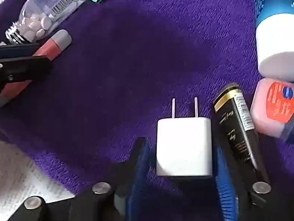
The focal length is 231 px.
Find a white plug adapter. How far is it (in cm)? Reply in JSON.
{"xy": [184, 147], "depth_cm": 10.5}
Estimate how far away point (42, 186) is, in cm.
13.3
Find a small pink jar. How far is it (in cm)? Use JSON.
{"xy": [280, 110], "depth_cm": 11.0}
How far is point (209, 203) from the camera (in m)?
0.113
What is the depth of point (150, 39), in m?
0.166
